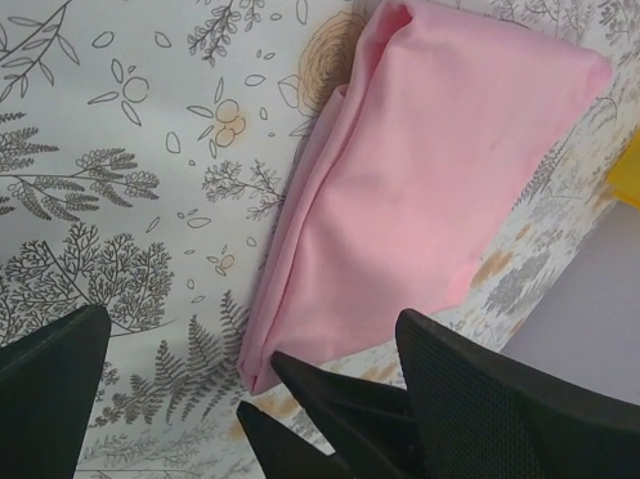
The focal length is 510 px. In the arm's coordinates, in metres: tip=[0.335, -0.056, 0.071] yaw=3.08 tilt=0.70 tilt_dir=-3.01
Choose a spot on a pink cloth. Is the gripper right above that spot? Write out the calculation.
Pink cloth: pixel (424, 151)
Where the gripper would land: (148, 223)
Error right in the image ≈ 0.134 m
Error up in the image ≈ -0.010 m (measured parallel to the ground, though from here the point appears above the landing spot)
Image right, in the arm's axes = (cos(yaw), sin(yaw)) = (cos(3.08), sin(3.08)) = (-0.998, 0.062)
Image up, in the arm's axes = (-sin(yaw), cos(yaw)) = (-0.062, -0.998)
Move = error right · image right + error up · image up = 0.134 · (-0.998, 0.062) + (-0.010) · (-0.062, -0.998) = (-0.133, 0.018) m
New position = tip + move = (0.335, -0.056) + (-0.133, 0.018) = (0.202, -0.038) m
Length of the move = √((-0.133)² + 0.018²) = 0.134 m
Lined up (within 0.02 m)? 0.134 ≥ 0.02, so no
